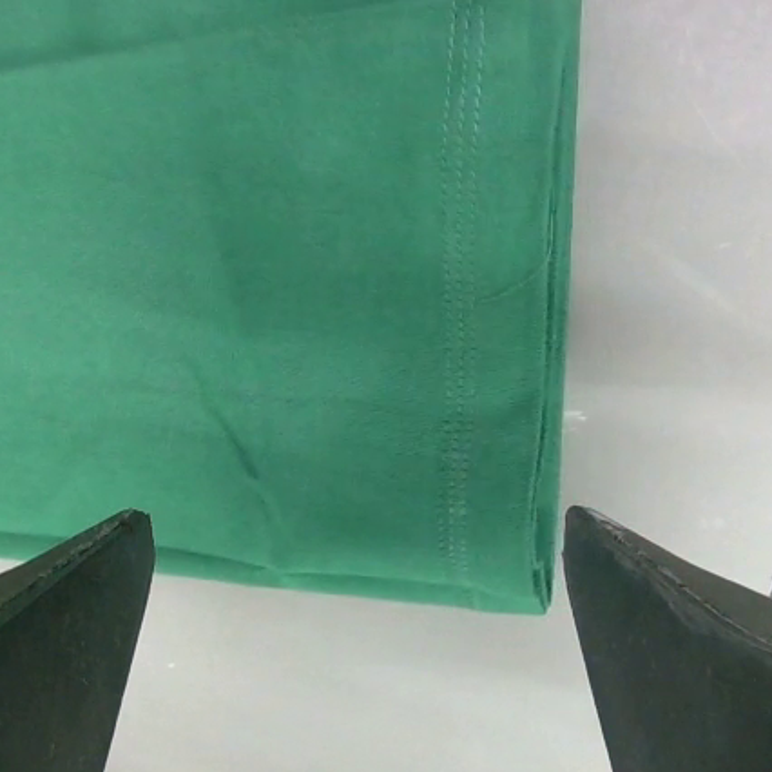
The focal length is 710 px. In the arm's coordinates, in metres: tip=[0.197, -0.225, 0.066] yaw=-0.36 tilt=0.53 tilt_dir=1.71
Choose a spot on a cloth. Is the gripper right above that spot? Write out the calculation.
Cloth: pixel (209, 263)
Where the gripper would land: (403, 442)
Gap right in the picture ≈ -0.051 m
Gap up in the picture ≈ 0.046 m
Picture right, in the arm's axes = (cos(yaw), sin(yaw)) = (cos(-0.36), sin(-0.36)) = (0.936, -0.352)
Picture up, in the arm's axes = (-sin(yaw), cos(yaw)) = (0.352, 0.936)
Move = gap right × picture right + gap up × picture up = -0.051 × (0.936, -0.352) + 0.046 × (0.352, 0.936) = (-0.032, 0.061) m
Target = tip + move = (0.197, -0.225) + (-0.032, 0.061) = (0.165, -0.164) m
Distance to move = √((-0.032)² + 0.061²) = 0.069 m
Lined up (within 0.02 m)? 0.069 ≥ 0.02, so no
